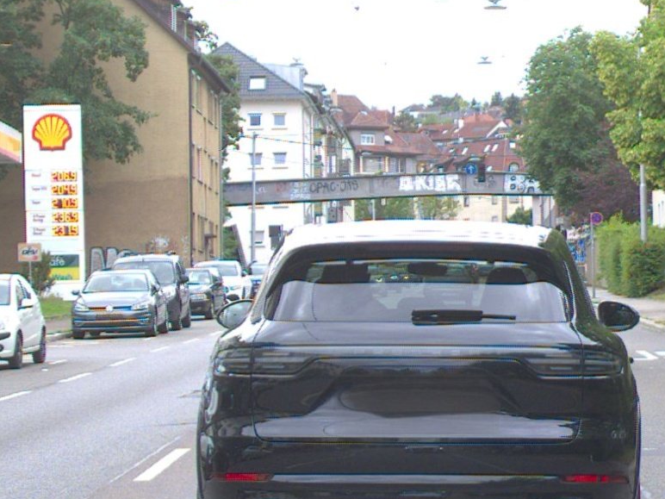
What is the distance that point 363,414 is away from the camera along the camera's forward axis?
1186 cm

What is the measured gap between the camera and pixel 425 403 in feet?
40.0

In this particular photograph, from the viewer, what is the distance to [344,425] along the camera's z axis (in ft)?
39.6

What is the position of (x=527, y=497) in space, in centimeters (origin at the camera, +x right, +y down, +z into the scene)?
(81, 102, 1219)

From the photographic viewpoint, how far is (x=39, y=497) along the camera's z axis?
1897cm

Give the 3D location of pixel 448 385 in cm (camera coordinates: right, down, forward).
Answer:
(48, 56, 1219)

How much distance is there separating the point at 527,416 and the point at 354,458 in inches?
28.7

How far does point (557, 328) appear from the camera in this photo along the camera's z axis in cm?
1225

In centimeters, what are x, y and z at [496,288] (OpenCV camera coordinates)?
(69, 16, 1233)

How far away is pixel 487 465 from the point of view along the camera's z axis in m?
12.0

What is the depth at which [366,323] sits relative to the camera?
12222mm

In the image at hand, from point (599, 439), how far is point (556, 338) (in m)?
0.45

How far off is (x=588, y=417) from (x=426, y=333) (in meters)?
0.75

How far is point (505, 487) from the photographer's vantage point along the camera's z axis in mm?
12063

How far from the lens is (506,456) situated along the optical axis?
12.1 metres
